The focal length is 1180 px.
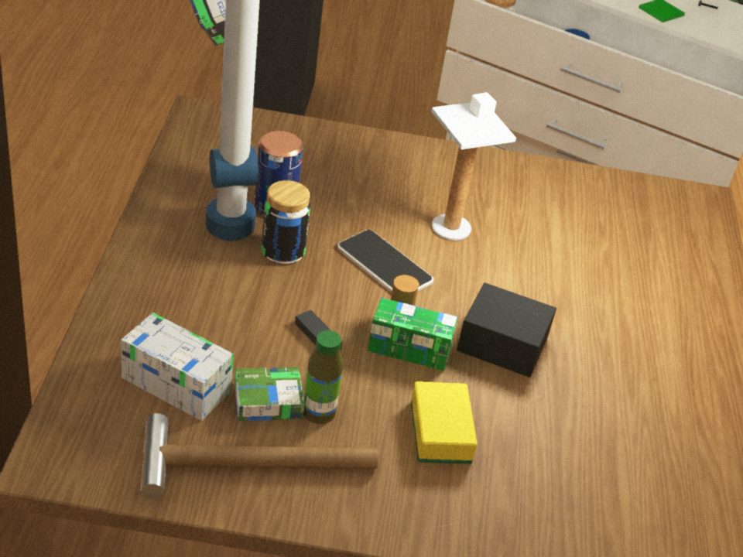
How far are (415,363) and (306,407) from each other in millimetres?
186

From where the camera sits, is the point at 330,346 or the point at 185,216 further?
the point at 185,216

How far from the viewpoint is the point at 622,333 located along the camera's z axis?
1709 millimetres

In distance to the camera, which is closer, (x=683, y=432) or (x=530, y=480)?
(x=530, y=480)

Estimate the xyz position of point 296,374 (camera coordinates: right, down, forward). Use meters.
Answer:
(-0.097, 0.124, 1.526)

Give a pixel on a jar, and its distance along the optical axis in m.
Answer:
(285, 222), 1.677 m

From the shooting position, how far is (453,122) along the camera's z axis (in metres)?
1.71

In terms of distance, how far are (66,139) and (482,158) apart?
1.88 meters

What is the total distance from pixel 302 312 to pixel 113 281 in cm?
26.8

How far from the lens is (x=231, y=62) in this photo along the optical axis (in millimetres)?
1584

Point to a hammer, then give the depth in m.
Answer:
(236, 456), 1.417 m

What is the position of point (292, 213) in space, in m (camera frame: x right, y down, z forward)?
(-0.111, -0.091, 1.674)

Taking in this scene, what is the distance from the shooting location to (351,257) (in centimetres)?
175.4

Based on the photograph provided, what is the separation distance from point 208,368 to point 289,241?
0.30 metres

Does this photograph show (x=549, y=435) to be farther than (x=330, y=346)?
Yes

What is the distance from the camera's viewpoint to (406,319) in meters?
1.59

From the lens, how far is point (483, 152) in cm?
202.4

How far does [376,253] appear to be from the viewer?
176.7cm

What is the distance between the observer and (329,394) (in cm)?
147.2
